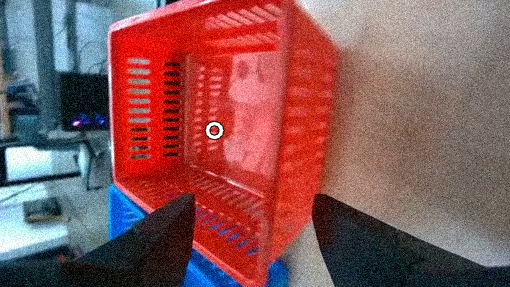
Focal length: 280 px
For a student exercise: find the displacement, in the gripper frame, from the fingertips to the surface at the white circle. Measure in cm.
2.5 to the left / 0.5 up / 10.2 forward
